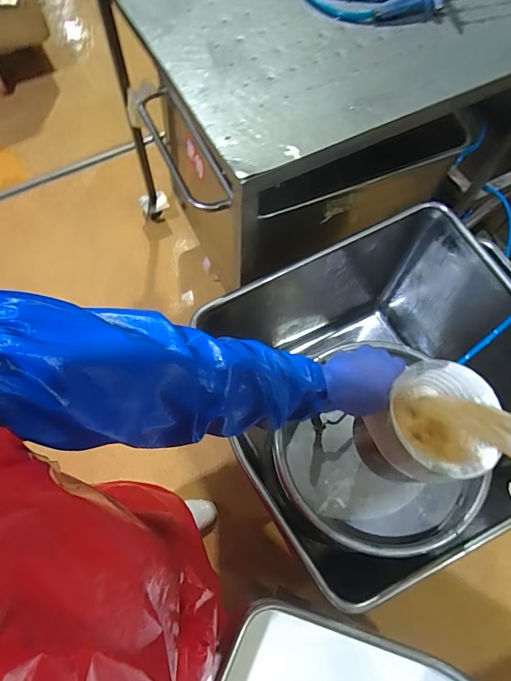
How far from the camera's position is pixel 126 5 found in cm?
88.8

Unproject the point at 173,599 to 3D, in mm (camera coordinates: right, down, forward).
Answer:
(-84, 264, 382)

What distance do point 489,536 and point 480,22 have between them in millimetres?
1039

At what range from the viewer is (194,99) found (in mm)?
810

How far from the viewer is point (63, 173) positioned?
6.076 feet

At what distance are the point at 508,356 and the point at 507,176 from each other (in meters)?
0.60

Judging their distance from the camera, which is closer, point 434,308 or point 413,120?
point 413,120

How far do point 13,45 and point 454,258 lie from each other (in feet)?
6.79

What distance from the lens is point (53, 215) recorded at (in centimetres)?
180.4

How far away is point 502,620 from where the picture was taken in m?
1.17

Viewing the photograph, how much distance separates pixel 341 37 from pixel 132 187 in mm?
1128

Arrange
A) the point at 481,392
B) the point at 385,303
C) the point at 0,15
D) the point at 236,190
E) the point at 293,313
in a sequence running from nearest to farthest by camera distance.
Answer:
1. the point at 481,392
2. the point at 236,190
3. the point at 293,313
4. the point at 385,303
5. the point at 0,15

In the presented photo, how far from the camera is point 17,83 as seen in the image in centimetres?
201.5

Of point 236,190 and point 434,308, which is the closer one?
point 236,190

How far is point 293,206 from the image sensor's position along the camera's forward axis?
974mm

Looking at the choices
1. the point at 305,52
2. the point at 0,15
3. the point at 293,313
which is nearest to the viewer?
the point at 305,52

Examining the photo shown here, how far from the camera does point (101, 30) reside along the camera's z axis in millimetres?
2334

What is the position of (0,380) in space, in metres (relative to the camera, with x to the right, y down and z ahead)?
(-0.160, 0.027, 0.246)

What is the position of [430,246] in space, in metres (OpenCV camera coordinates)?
(0.429, -0.221, 1.064)

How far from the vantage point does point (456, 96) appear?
2.738 ft

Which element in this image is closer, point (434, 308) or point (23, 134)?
point (434, 308)

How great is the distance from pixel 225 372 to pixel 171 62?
2.429ft

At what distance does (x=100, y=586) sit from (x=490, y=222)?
1.63 m
